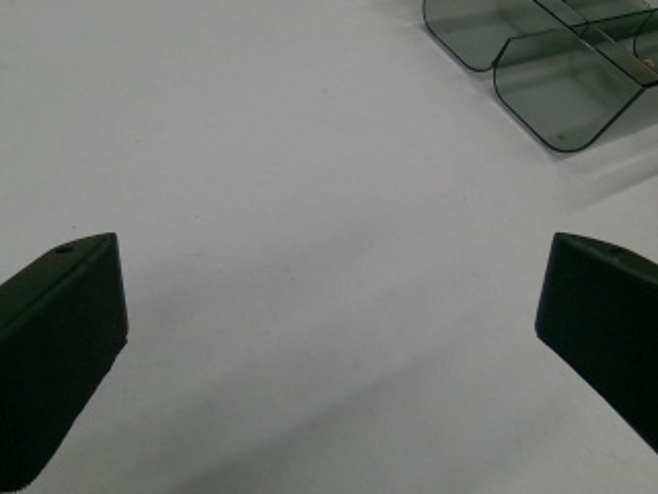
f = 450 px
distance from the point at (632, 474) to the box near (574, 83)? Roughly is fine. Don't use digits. Sixteen centimetres
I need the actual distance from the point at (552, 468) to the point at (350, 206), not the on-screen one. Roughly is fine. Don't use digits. Eleven centimetres
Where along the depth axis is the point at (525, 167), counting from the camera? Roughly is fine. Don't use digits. Twenty-one centimetres
